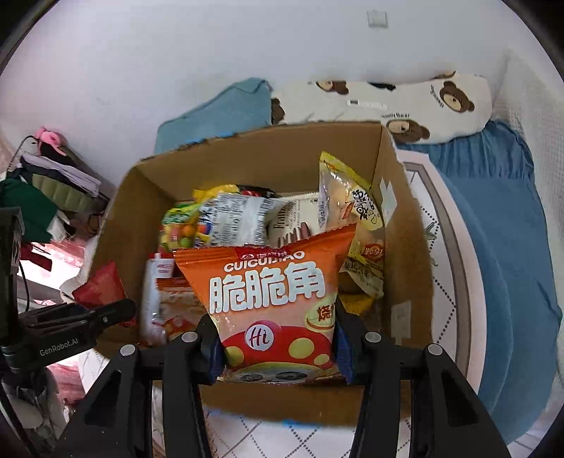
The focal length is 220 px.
Q1. What is the distance between the camera and point x=294, y=270?
1) 9.4 cm 2) 2.8 cm 3) 5.1 cm 4) 17.2 cm
A1. 1) 9.4 cm

Q2. What is the distance between the camera and point x=402, y=366?
1) 30.0 cm 2) 64.8 cm 3) 6.4 cm 4) 13.9 cm
A2. 3) 6.4 cm

Q3. What is the distance between the camera and point x=270, y=176?
1) 6.5 cm 2) 13.0 cm 3) 26.0 cm
A3. 3) 26.0 cm

Q4. What is the distance between the camera and point x=313, y=357?
1) 8.4 cm 2) 4.7 cm 3) 1.5 cm 4) 2.7 cm
A4. 1) 8.4 cm

